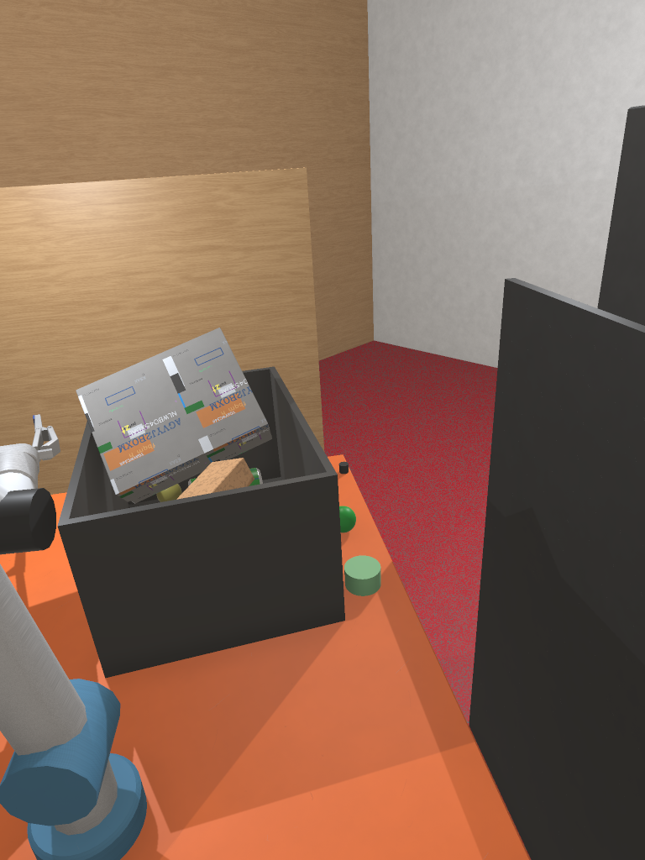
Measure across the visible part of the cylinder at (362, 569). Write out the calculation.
True size ≈ 5.6 cm
Opposite edges: (362, 555), (362, 595)
Apparent size = 595 − 555 = 40 px
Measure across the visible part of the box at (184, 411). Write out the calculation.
True size ≈ 22.3 cm
Opposite edges: (98, 449), (248, 384)
Apparent size = √((248 − 98)² + (449 − 384)²) = 163 px
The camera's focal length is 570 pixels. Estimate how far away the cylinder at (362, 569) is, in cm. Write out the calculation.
Depth = focal length × true size / apparent size = 570 × 5.6 / 40 = 79.8 cm
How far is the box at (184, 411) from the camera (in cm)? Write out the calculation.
Depth = focal length × true size / apparent size = 570 × 22.3 / 163 = 78.0 cm
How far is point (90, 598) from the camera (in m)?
0.627
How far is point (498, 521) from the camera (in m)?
1.236
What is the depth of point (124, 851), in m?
0.496
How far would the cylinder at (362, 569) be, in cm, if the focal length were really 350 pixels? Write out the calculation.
Depth = focal length × true size / apparent size = 350 × 5.6 / 40 = 49.0 cm
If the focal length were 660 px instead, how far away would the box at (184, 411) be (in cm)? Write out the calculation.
Depth = focal length × true size / apparent size = 660 × 22.3 / 163 = 90.3 cm
